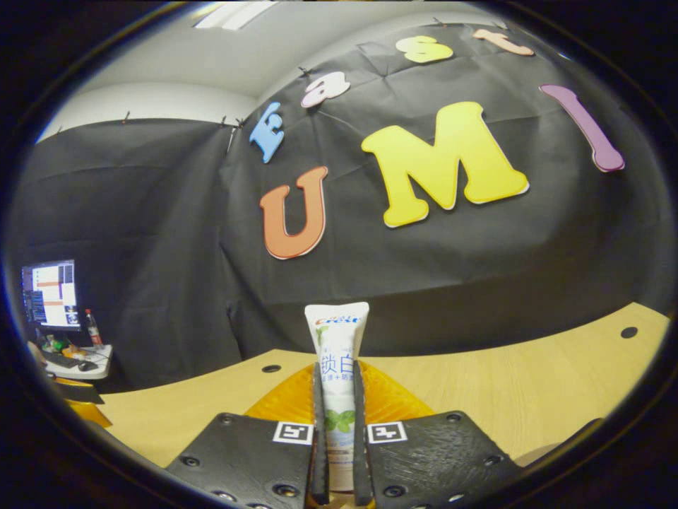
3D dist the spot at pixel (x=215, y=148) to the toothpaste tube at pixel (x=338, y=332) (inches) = 61
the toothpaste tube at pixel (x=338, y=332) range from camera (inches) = 6
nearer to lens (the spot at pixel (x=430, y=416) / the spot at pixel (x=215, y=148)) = spot at pixel (x=430, y=416)
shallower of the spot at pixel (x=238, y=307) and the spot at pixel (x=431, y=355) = spot at pixel (x=431, y=355)
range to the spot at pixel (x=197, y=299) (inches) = 34
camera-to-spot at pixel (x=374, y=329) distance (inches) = 22
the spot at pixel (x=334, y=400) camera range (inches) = 4
